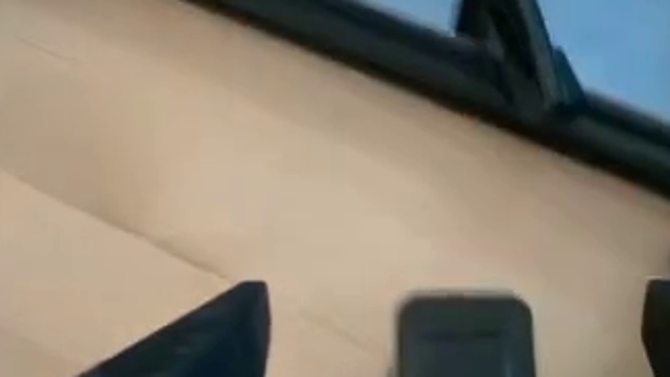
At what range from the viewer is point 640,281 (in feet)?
0.756

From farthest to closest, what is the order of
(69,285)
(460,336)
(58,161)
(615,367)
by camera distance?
(58,161) > (69,285) > (615,367) > (460,336)

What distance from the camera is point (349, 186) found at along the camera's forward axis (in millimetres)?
252

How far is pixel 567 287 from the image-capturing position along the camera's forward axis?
23.1 cm

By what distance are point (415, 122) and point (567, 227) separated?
0.071 metres

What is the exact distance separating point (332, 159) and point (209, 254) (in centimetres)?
5.7

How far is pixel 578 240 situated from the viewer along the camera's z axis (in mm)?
238

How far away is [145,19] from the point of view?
0.290 metres

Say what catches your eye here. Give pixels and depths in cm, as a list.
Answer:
- clamp (512, 17): 25.0 cm

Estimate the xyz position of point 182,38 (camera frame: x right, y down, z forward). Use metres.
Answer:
(-0.062, -0.062, 0.285)

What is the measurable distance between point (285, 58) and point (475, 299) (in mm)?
153

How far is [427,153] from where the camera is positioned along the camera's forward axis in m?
0.257

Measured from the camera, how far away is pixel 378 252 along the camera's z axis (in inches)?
9.44

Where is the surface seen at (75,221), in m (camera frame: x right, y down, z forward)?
(-0.092, 0.012, 0.250)

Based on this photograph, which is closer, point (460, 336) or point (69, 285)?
point (460, 336)

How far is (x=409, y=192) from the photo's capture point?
0.250 meters

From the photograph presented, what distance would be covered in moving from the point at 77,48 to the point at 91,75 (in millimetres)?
15

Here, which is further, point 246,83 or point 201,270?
point 246,83
